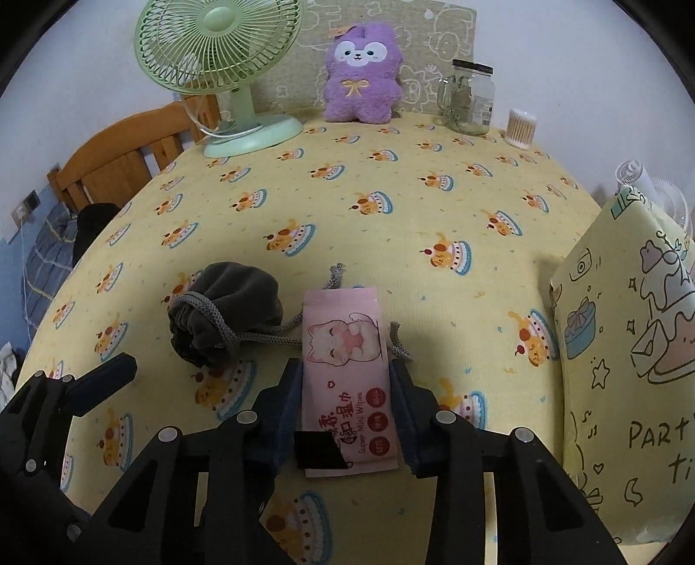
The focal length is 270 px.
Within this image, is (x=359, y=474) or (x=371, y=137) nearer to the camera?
(x=359, y=474)

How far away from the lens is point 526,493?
42 millimetres

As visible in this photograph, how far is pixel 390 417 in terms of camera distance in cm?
10.4

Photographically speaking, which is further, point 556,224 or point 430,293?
point 556,224

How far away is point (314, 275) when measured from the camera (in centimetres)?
16.9

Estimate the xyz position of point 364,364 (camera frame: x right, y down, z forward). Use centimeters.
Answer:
(0.8, 2.9, 11.6)

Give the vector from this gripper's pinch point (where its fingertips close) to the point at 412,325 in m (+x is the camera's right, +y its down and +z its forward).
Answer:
(0.036, -0.022, 0.015)

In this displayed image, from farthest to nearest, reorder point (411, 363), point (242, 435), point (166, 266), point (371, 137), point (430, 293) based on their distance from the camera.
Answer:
point (371, 137) > point (166, 266) > point (430, 293) > point (411, 363) > point (242, 435)

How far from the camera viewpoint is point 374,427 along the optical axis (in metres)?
0.103

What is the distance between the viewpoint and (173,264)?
18.7cm

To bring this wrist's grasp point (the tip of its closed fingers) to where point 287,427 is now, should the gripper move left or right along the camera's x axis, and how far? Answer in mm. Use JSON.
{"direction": "left", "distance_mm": 21}

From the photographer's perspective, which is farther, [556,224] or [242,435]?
[556,224]

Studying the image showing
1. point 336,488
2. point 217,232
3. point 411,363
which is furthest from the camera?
point 217,232

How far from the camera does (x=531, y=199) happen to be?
0.763 ft

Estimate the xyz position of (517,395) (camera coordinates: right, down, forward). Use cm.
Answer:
(9.0, 5.0, 11.3)

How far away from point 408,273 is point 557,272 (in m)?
0.102

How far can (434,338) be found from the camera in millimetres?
138

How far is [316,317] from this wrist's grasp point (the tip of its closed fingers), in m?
0.032

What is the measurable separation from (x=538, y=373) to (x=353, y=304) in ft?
0.374

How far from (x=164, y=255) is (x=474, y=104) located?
0.491 metres

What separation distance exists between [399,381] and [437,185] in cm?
21.4

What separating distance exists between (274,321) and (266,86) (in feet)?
1.862

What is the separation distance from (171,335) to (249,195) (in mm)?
162

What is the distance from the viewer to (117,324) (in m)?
0.151

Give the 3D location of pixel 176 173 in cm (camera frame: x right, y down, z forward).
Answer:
(-26.1, -19.5, 31.9)

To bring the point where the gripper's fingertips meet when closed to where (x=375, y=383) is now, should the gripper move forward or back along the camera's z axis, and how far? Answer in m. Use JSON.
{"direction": "back", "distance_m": 0.018}

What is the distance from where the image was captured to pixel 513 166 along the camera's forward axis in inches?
11.31
